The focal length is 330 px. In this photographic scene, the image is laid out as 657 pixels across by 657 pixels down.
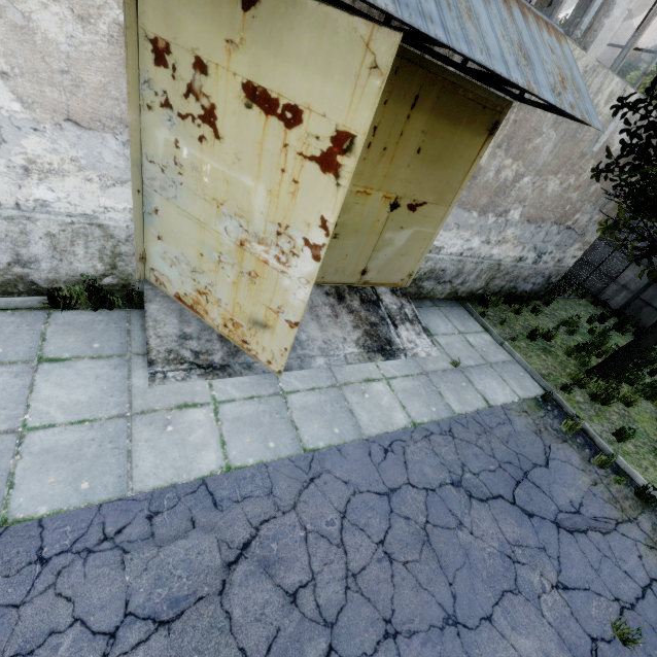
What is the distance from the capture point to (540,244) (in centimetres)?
910

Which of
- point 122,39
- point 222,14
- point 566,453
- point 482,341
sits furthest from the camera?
point 482,341

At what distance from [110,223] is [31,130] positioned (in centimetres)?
123

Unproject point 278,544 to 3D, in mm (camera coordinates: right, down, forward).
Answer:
(-537, 2318, 3535)

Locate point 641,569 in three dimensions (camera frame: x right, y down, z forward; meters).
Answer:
(4.50, 3.48, 4.74)

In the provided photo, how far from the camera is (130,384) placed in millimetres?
4347

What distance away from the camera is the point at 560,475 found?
18.3ft

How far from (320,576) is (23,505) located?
2966 millimetres

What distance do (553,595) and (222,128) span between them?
666cm

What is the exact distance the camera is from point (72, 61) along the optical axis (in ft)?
11.2

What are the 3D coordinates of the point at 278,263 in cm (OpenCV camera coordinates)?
(-58, -75, 381)

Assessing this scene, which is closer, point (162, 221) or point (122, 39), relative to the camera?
point (122, 39)

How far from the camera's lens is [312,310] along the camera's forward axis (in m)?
6.41

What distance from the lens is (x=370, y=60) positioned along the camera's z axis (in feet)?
8.25

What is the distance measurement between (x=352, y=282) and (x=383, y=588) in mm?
5312

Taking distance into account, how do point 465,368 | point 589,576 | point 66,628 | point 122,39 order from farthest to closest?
1. point 465,368
2. point 589,576
3. point 122,39
4. point 66,628

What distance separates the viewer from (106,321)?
4.98m

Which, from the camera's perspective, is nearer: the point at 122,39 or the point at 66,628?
the point at 66,628

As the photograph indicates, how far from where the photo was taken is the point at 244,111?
10.6 feet

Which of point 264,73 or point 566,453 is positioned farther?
point 566,453

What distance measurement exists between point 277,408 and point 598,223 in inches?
299

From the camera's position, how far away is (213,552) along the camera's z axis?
10.7 ft

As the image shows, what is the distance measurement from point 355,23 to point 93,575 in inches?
198
